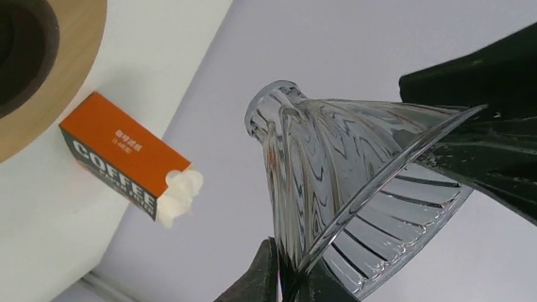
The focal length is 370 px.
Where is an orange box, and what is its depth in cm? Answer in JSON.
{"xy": [108, 142], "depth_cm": 38.7}
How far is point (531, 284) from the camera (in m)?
0.671
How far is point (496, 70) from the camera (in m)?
0.131
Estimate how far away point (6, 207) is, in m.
0.380
